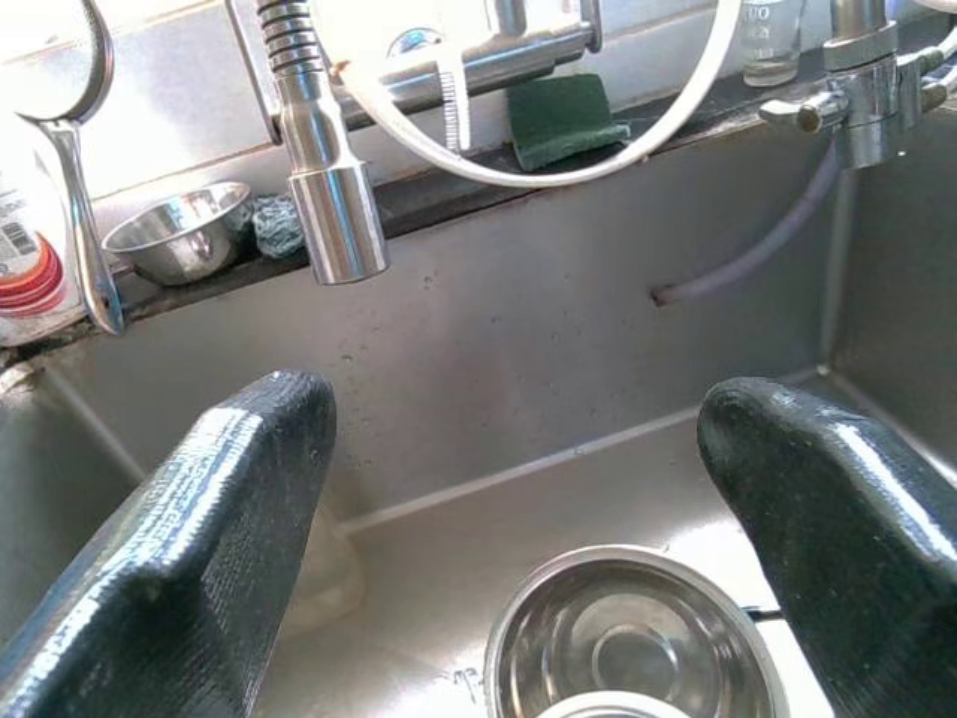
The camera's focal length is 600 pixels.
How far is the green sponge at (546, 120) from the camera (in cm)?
36.8
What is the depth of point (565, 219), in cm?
35.2
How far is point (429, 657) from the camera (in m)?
0.37
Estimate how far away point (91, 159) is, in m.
0.33
